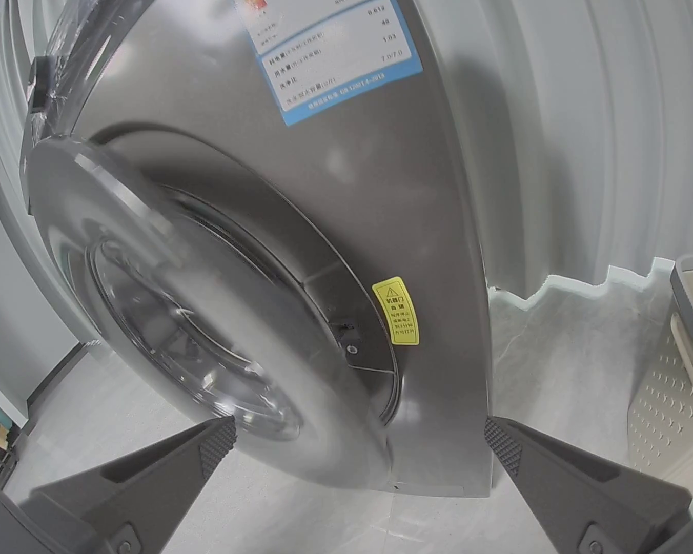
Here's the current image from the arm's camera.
Question: Find the distance between the point at (402,340) and the camera.
Answer: The depth is 18.2 cm.

Question: Next: the point at (235,161) or the point at (200,407), which is closer to the camera?
Answer: The point at (235,161), I think.

Question: What's the depth of the point at (155,114) in this frame?
Answer: The camera is 13.8 cm from the point at (155,114).

